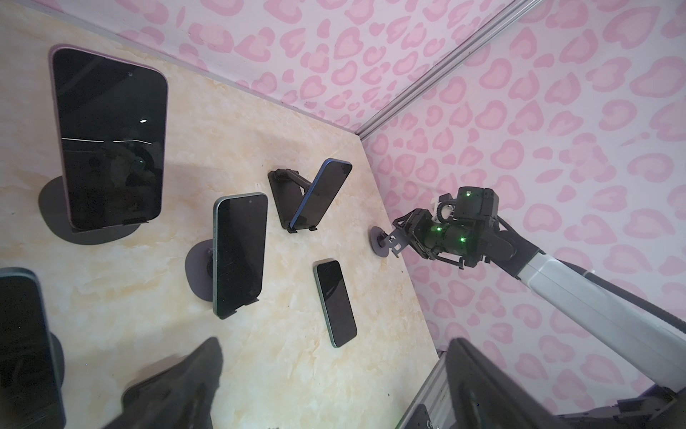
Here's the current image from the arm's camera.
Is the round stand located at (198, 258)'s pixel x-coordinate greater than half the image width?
no
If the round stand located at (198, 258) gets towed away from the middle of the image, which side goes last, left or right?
right
